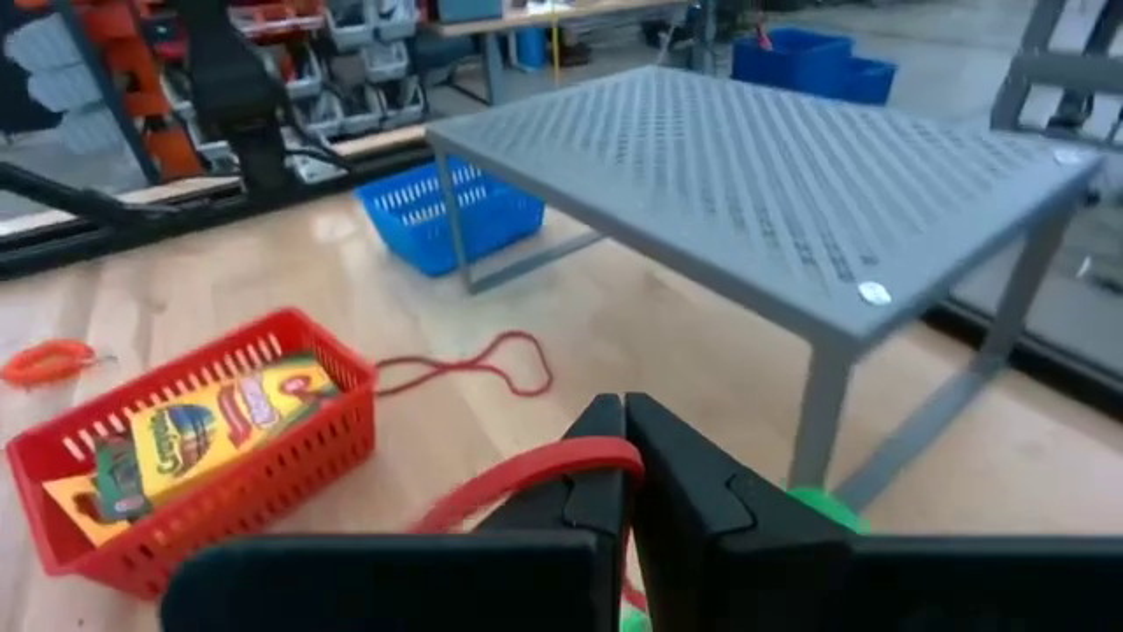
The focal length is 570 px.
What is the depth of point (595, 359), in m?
0.392
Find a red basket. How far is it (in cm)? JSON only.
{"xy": [283, 473], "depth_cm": 28.8}
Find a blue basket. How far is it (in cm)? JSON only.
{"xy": [804, 64], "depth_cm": 286.8}
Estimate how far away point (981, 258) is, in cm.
22.0
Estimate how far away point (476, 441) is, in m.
0.339
